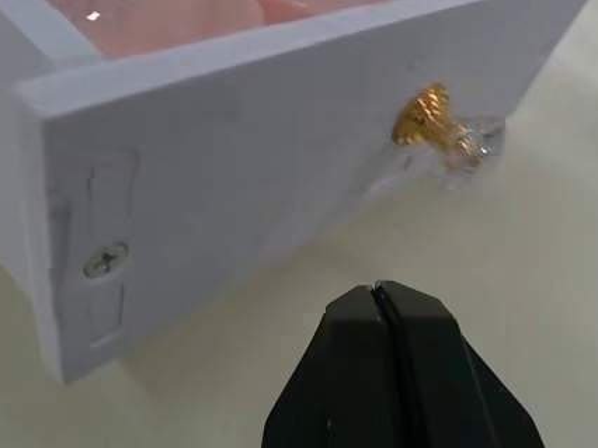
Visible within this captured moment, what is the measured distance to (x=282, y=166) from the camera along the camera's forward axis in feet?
0.31

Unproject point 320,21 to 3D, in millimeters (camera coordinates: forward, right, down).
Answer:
(80, 3, -29)

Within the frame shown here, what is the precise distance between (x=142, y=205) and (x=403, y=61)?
51 millimetres

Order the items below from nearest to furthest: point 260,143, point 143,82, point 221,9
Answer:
point 143,82 < point 260,143 < point 221,9

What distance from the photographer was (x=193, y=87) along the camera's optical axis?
0.07 meters

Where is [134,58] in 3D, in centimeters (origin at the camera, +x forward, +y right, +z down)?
(6.6, -1.9, -1.9)

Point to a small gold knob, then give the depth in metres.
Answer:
(423,117), 0.112 metres

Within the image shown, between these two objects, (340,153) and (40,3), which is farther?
(340,153)

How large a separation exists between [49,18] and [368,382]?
0.182ft

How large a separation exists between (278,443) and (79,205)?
0.04 metres

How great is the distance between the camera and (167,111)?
0.07 m

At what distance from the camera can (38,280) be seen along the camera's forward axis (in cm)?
7.8

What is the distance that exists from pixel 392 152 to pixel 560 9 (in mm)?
57

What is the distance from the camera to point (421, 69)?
0.339 feet

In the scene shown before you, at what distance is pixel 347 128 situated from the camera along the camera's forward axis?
10.1 centimetres

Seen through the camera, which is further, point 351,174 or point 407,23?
point 351,174

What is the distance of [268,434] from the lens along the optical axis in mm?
65

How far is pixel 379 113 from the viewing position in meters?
0.11
